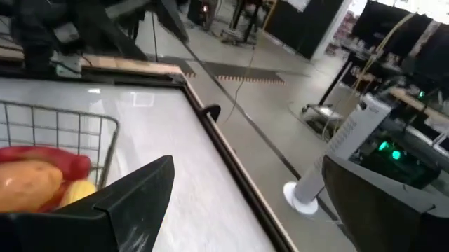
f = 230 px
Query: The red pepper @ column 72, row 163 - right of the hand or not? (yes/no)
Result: No.
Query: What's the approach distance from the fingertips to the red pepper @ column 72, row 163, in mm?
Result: 190 mm.
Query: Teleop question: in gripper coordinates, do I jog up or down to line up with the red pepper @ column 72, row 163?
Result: Down.
